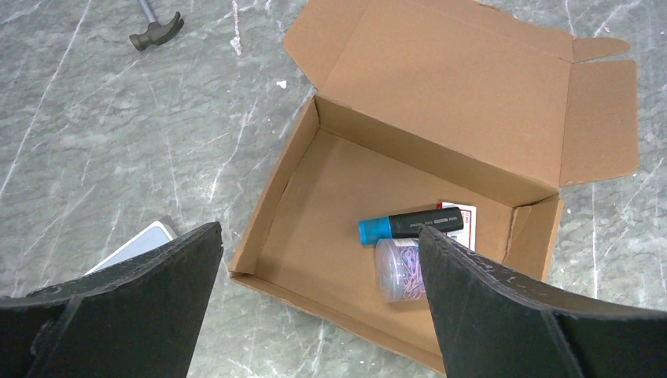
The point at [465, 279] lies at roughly 9.6 cm from the camera.
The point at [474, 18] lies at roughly 40.2 cm from the camera.
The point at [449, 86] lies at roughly 35.9 cm from the camera.
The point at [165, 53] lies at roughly 40.5 cm from the camera.
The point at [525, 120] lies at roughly 35.2 cm from the camera.
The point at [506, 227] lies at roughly 37.1 cm from the camera.
